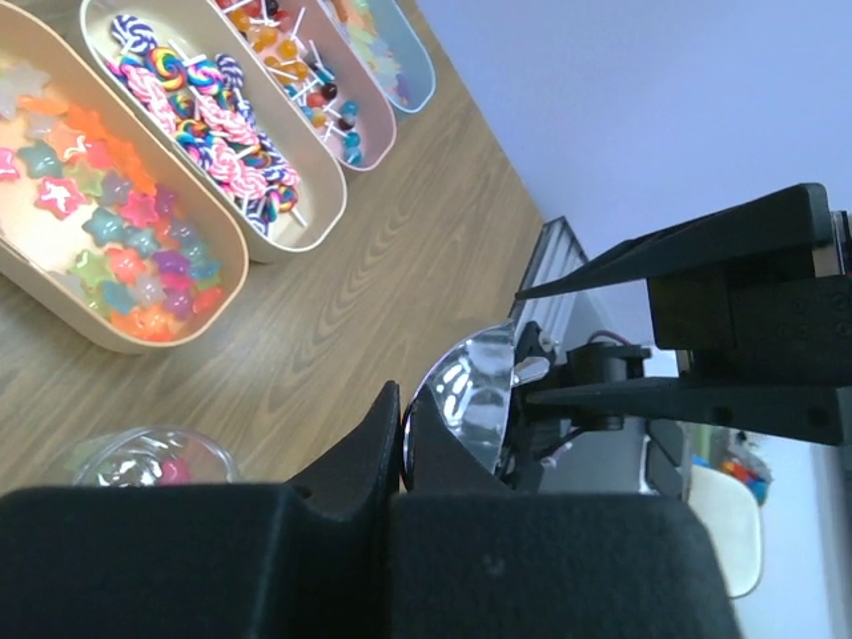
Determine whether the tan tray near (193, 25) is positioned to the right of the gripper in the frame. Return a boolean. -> false
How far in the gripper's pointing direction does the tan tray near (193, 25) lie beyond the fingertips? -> 29.9 cm
